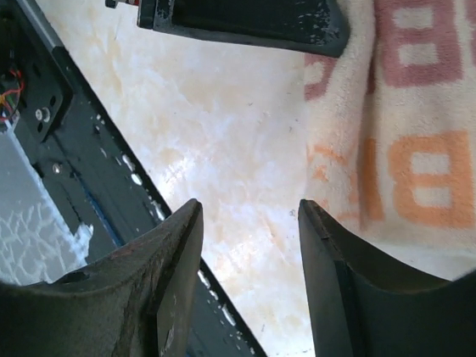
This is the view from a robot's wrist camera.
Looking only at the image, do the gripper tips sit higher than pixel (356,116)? no
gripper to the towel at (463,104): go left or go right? right
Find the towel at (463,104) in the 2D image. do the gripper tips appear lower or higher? lower
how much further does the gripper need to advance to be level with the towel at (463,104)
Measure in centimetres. 3.2
